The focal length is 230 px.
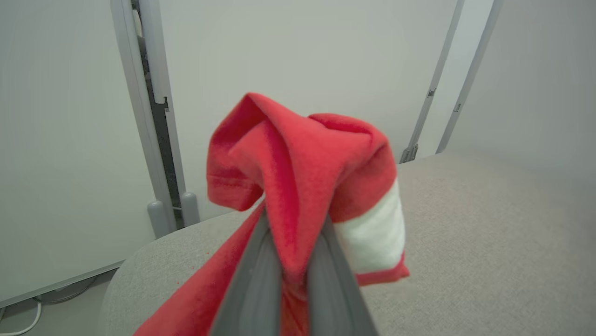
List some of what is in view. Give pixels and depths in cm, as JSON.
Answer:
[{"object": "seat", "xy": [465, 242], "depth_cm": 36.3}]

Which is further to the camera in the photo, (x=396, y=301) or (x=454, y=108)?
(x=454, y=108)

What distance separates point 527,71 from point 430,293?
0.941m

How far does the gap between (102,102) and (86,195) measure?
0.681 ft

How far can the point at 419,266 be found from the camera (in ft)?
1.049

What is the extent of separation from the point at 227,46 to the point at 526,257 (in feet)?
2.210

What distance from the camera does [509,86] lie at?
811 mm

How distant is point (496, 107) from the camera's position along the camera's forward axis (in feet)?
2.826

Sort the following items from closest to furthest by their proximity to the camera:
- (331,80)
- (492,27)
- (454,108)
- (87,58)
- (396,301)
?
(396,301), (87,58), (331,80), (492,27), (454,108)

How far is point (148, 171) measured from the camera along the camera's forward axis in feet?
1.714

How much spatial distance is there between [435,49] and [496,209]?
728 millimetres

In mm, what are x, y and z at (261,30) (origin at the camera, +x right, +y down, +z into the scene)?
(-77, -309, 512)

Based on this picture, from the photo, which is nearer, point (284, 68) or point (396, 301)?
point (396, 301)

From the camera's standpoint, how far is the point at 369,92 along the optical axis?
801 millimetres

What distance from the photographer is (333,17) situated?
23.37 inches

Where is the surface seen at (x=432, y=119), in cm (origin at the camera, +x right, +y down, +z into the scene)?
(66.8, -22.9, 109.9)

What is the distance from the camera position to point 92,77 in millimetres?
394

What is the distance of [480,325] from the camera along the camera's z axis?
251 millimetres
